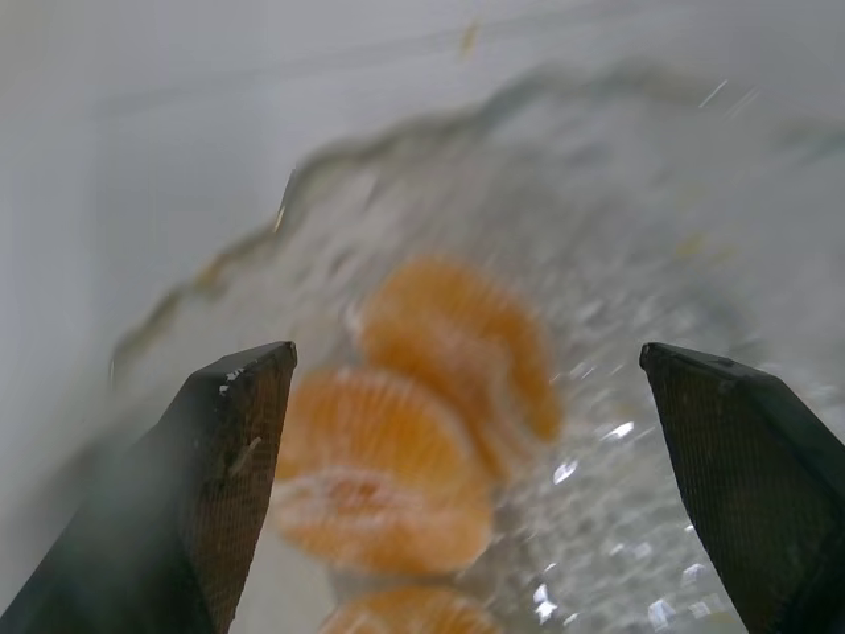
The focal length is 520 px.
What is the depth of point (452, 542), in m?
0.137
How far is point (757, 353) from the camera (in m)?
0.145
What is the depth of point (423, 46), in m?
0.178
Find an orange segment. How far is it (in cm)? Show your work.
Pixel: (409, 610)
Endpoints: (337, 610), (483, 610)
Size in pixels = 483 - 337 = 146 px
Physical size: about 3.9 cm
Distance = focal length * physical size / size in pixels = 520 * 3.9 / 146 = 13.9 cm
